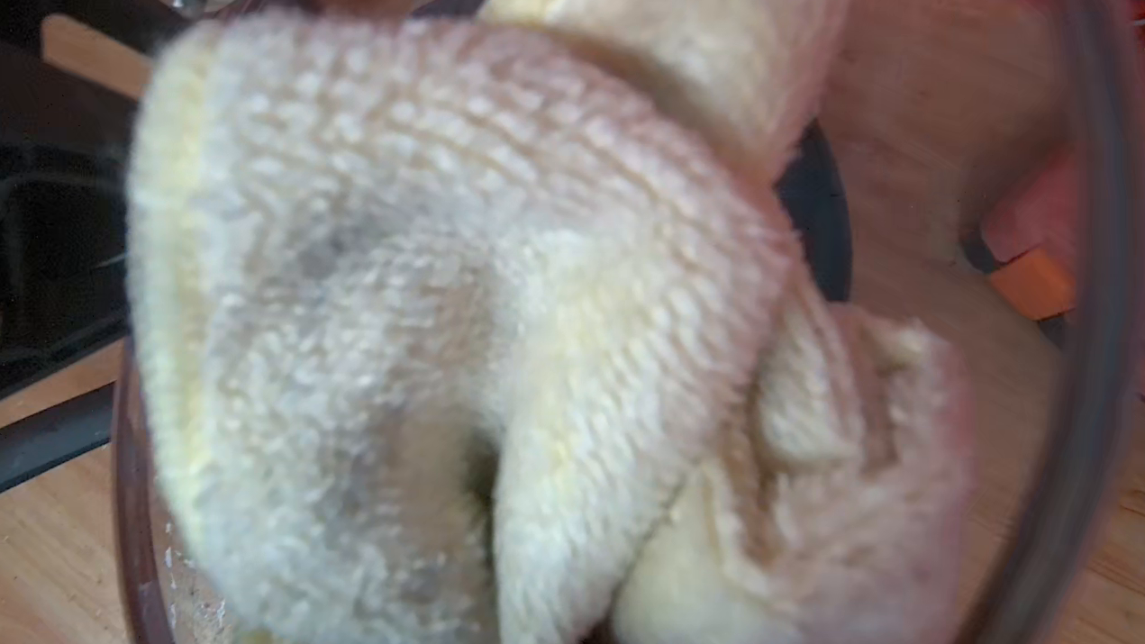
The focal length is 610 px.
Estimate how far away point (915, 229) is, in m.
0.393
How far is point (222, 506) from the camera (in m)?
0.060
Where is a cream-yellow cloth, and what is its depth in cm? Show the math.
Pixel: (591, 448)
Opposite edges: (151, 429), (865, 313)
Span in pixels = √((865 - 151)² + (429 - 313)²) = 723 px
True span ≈ 7.7 cm
Depth = focal length · true span / span in pixels = 610 · 7.7 / 723 = 6.5 cm
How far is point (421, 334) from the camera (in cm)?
6.3
